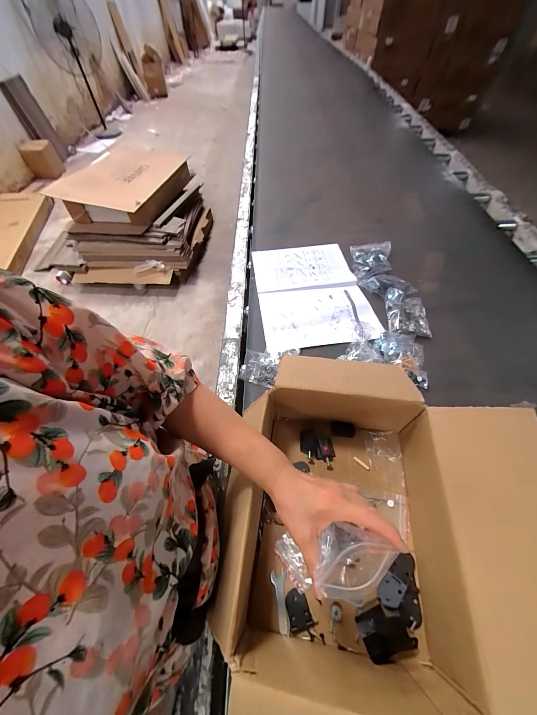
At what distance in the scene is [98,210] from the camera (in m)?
2.044

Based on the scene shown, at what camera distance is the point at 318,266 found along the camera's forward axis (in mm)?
818

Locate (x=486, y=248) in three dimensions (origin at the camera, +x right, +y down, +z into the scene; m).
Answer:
(0.754, -0.377, 0.894)

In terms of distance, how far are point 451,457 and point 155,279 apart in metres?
2.175

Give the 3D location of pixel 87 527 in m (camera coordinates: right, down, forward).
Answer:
(-0.113, 0.107, 0.162)

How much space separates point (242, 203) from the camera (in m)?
1.110

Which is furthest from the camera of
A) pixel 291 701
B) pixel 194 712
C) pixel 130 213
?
pixel 130 213

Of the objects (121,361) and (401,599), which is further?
(401,599)

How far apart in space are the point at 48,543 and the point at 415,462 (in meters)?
0.465

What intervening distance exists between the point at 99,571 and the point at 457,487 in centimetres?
43.9

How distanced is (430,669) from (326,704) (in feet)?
0.610

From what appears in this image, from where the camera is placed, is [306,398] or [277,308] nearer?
[306,398]

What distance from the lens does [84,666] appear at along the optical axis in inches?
5.82

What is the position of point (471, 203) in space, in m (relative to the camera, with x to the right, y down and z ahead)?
(0.854, -0.652, 1.088)

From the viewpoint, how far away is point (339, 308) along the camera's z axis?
0.692 m

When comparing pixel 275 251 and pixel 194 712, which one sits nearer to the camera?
pixel 194 712

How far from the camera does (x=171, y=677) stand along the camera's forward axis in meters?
0.259

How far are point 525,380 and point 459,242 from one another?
524mm

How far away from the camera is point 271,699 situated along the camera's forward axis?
23.7cm

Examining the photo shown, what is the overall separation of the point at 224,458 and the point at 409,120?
2.833 m

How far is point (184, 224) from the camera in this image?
2.164 m

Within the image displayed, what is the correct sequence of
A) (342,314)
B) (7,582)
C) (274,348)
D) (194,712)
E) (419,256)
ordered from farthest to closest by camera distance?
(419,256) > (342,314) > (274,348) > (194,712) > (7,582)

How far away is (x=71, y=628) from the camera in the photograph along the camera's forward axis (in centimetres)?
14.7
